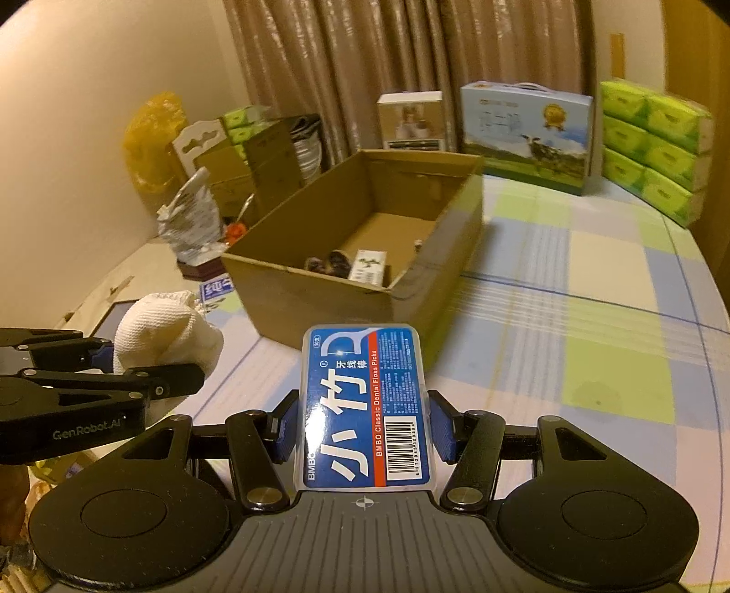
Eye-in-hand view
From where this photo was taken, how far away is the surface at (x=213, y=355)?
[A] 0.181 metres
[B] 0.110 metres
A
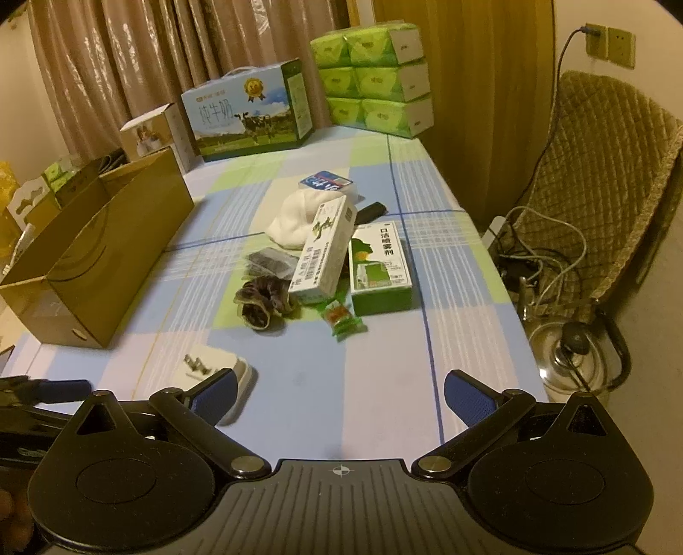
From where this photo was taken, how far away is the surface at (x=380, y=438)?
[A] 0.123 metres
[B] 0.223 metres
B
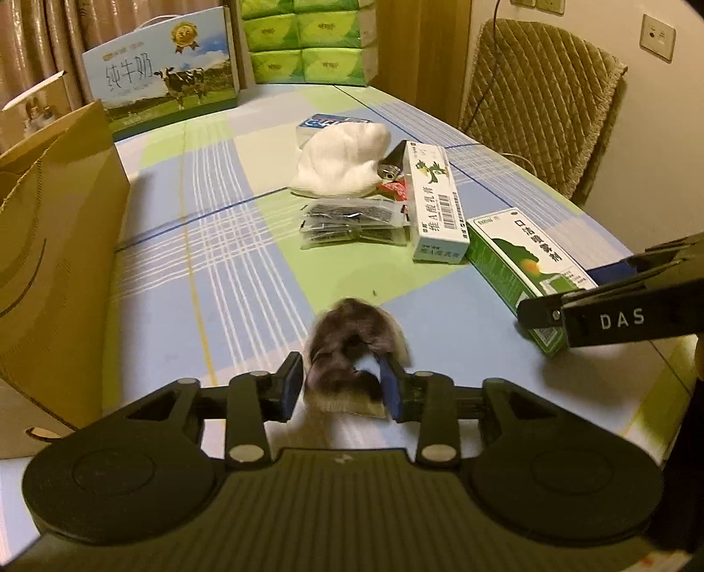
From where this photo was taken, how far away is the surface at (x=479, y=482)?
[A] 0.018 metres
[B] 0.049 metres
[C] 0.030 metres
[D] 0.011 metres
B
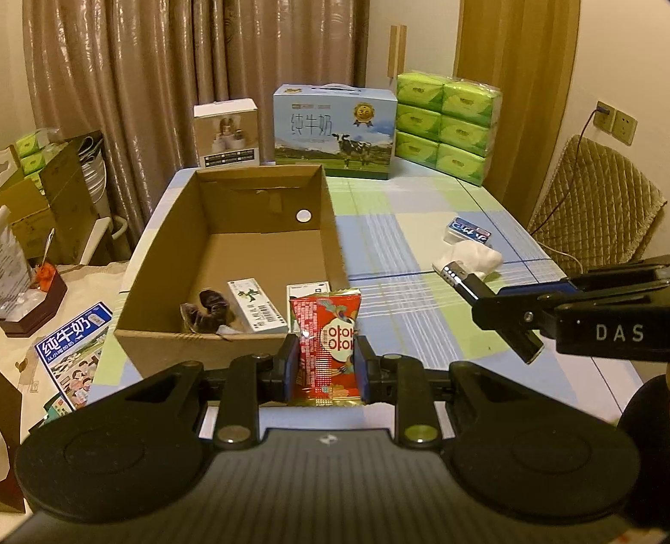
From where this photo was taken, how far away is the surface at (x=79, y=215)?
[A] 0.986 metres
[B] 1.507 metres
A
